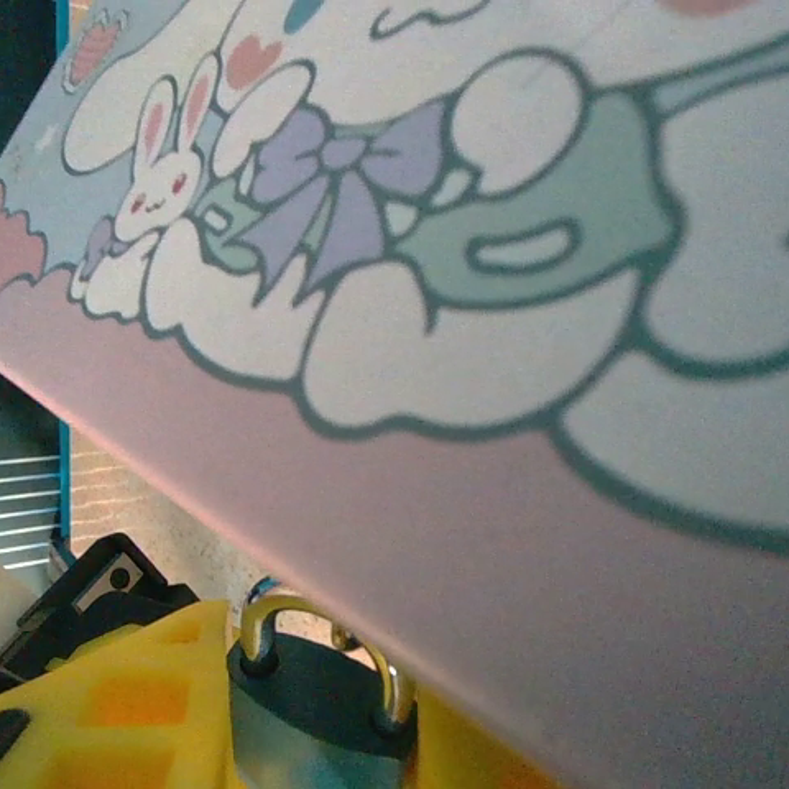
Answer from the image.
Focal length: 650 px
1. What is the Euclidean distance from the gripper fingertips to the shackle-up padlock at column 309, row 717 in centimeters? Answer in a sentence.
Measured from the fingertips, the shackle-up padlock at column 309, row 717 is 2.5 cm away.
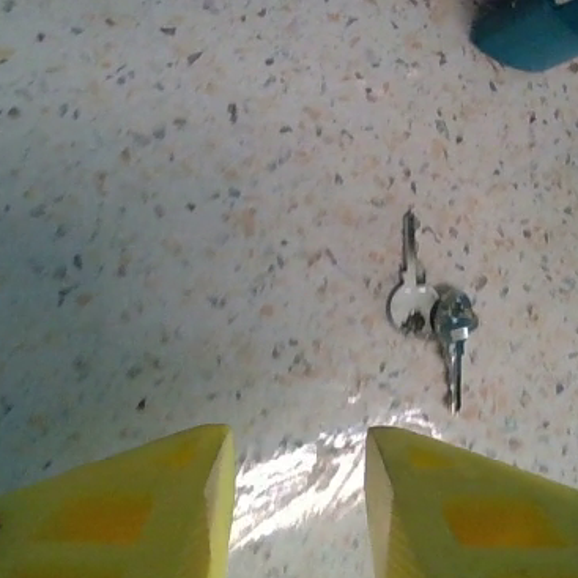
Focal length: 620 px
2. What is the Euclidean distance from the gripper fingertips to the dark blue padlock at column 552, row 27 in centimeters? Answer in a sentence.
Measured from the fingertips, the dark blue padlock at column 552, row 27 is 11.5 cm away.
